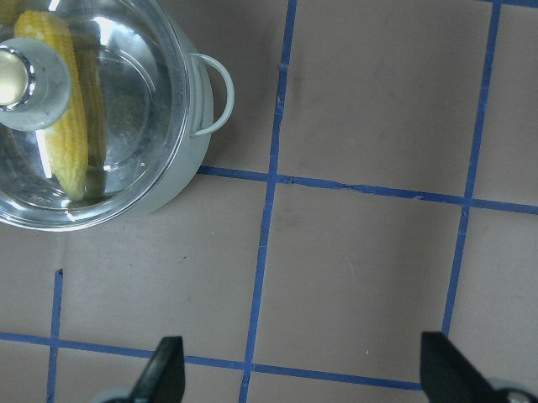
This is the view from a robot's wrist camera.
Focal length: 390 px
From the end effector fingertips to the corn at (68, 127) it is 333 millimetres.
Straight-line range from the fingertips to the lid at (127, 109): 350 millimetres.
